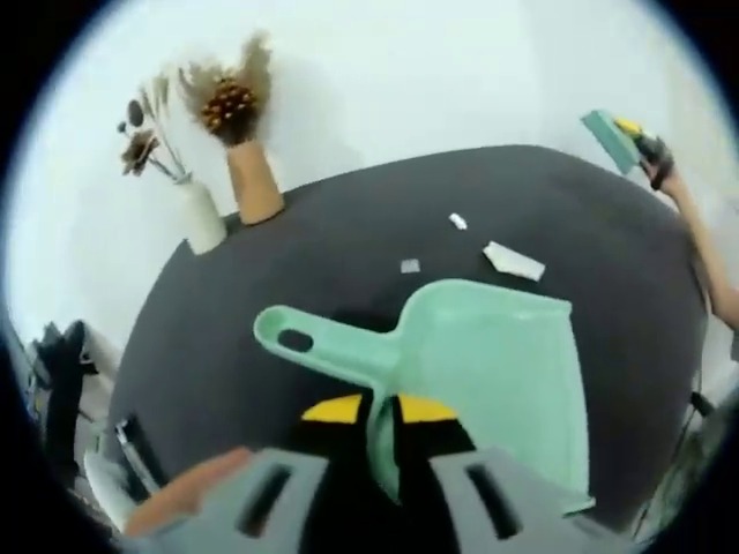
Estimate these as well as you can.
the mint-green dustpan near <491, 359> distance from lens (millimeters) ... 130
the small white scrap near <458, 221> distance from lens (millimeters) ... 257
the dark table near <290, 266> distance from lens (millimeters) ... 249
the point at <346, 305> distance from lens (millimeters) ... 191
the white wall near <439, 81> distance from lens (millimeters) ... 450
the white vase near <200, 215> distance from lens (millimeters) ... 302
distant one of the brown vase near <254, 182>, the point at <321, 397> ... brown vase near <254, 182>
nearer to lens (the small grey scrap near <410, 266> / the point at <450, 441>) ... point at <450, 441>
